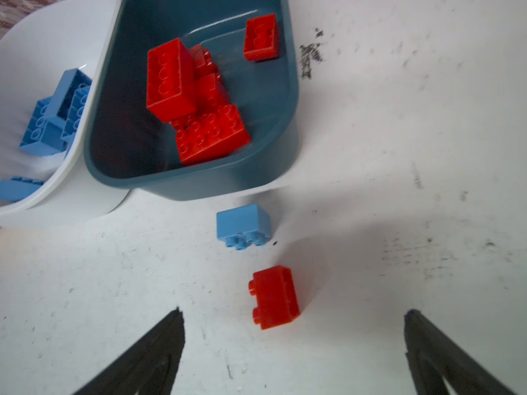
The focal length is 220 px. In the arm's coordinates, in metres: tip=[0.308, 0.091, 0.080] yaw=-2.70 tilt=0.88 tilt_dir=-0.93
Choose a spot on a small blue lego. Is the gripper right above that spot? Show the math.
Small blue lego: at (76, 102)
Where the gripper would land: (315, 308)
Gap right in the picture ≈ -0.259 m
Gap up in the picture ≈ 0.199 m
Picture right, in the arm's axes = (cos(yaw), sin(yaw)) = (cos(-2.70), sin(-2.70)) = (-0.904, -0.427)
Picture up, in the arm's axes = (-sin(yaw), cos(yaw)) = (0.427, -0.904)
Move = gap right · picture right + gap up · picture up = -0.259 · (-0.904, -0.427) + 0.199 · (0.427, -0.904) = (0.319, -0.069) m
Target = tip + move = (0.308, 0.091) + (0.319, -0.069) = (0.627, 0.022) m
Distance to move = √(0.319² + (-0.069)²) = 0.326 m
Lined up (within 0.02 m)? 0.326 ≥ 0.02, so no
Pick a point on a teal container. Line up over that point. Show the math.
Teal container: at (131, 157)
Where the gripper would land: (315, 308)
Gap right in the picture ≈ -0.150 m
Gap up in the picture ≈ 0.113 m
Picture right, in the arm's axes = (cos(yaw), sin(yaw)) = (cos(-2.70), sin(-2.70)) = (-0.904, -0.427)
Picture up, in the arm's axes = (-sin(yaw), cos(yaw)) = (0.427, -0.904)
Move = gap right · picture right + gap up · picture up = -0.150 · (-0.904, -0.427) + 0.113 · (0.427, -0.904) = (0.184, -0.038) m
Target = tip + move = (0.308, 0.091) + (0.184, -0.038) = (0.492, 0.053) m
Distance to move = √(0.184² + (-0.038)²) = 0.188 m
Lined up before moving (within 0.02 m)? 0.188 ≥ 0.02, so no
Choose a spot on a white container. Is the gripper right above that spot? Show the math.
White container: at (59, 40)
Where the gripper would land: (315, 308)
Gap right in the picture ≈ -0.302 m
Gap up in the picture ≈ 0.285 m
Picture right, in the arm's axes = (cos(yaw), sin(yaw)) = (cos(-2.70), sin(-2.70)) = (-0.904, -0.427)
Picture up, in the arm's axes = (-sin(yaw), cos(yaw)) = (0.427, -0.904)
Move = gap right · picture right + gap up · picture up = -0.302 · (-0.904, -0.427) + 0.285 · (0.427, -0.904) = (0.395, -0.129) m
Target = tip + move = (0.308, 0.091) + (0.395, -0.129) = (0.703, -0.038) m
Distance to move = √(0.395² + (-0.129)²) = 0.416 m
Lined up (within 0.02 m)? 0.416 ≥ 0.02, so no
